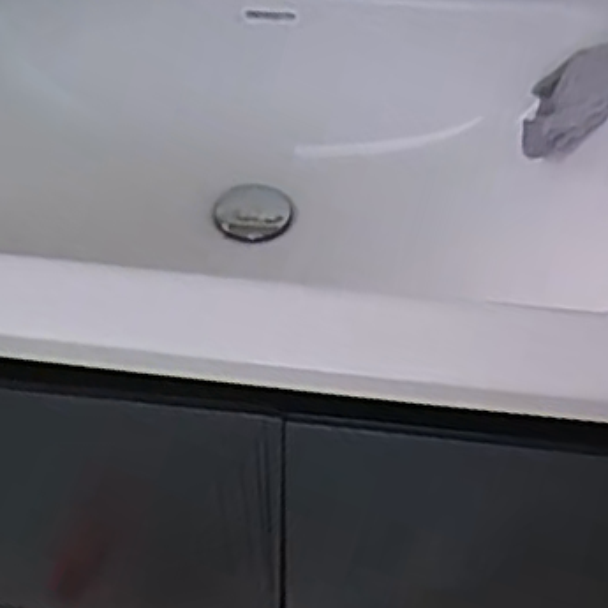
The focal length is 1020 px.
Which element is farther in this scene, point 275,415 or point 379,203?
point 379,203

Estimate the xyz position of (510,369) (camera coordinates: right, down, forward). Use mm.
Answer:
(121, 39, 608)

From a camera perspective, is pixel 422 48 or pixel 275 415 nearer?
pixel 275 415

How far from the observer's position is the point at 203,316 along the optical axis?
0.62 m

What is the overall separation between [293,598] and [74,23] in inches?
21.42

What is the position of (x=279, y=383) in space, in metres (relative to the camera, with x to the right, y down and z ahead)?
(-0.015, 0.049, 0.620)

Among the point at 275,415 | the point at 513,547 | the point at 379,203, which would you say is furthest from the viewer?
the point at 379,203

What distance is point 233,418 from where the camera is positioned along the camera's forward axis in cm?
68.2

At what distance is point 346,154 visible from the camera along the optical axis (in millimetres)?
938

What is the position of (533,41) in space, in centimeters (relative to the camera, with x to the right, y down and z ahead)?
(18.6, -21.3, 86.4)

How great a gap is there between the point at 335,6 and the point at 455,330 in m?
0.37

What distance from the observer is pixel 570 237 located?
2.851ft

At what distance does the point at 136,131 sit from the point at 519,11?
34.5cm

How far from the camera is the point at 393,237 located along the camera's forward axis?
960 millimetres

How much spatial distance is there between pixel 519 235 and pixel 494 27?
174 millimetres

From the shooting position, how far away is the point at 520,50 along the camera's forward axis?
0.87 m

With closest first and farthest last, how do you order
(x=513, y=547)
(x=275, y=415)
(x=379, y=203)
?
(x=275, y=415) < (x=513, y=547) < (x=379, y=203)

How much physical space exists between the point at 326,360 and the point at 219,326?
69mm

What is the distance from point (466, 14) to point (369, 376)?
0.39 metres

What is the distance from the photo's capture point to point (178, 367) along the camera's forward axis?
24.45 inches

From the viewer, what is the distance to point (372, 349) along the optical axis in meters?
0.61

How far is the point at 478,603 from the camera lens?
90.8 centimetres
